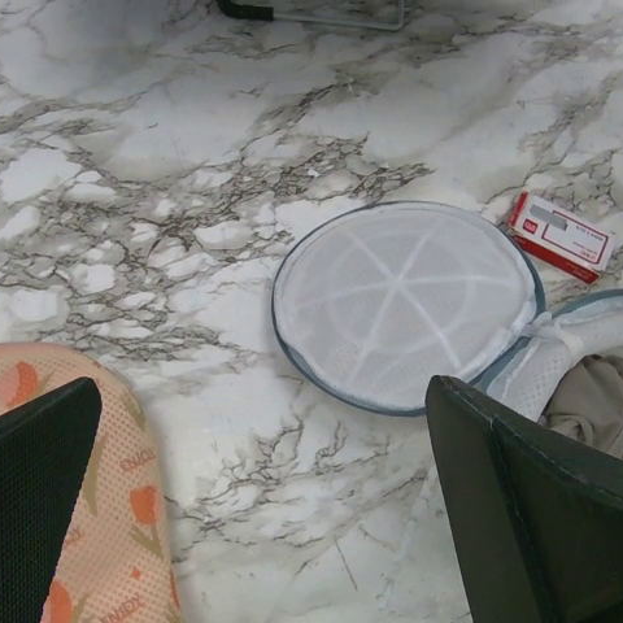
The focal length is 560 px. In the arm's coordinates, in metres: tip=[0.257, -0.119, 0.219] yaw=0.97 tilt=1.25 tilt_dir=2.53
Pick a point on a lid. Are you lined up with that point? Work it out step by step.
Lid: at (405, 301)
Going straight down, the gripper lands at: (256, 475)
Gap right in the picture: about 0.087 m
Gap up in the picture: about 0.096 m
Picture right, in the arm's axes = (cos(yaw), sin(yaw)) = (cos(0.97), sin(0.97)) = (0.565, 0.825)
Picture up, in the arm's axes = (-sin(yaw), cos(yaw)) = (-0.825, 0.565)
Move = gap right * picture right + gap up * picture up = 0.087 * (0.565, 0.825) + 0.096 * (-0.825, 0.565) = (-0.030, 0.126) m
Target = tip + move = (0.257, -0.119) + (-0.030, 0.126) = (0.227, 0.007) m
Length of the move = sqrt((-0.030)^2 + 0.126^2) = 0.130 m
Lined up (within 0.02 m)? 0.130 >= 0.02, so no
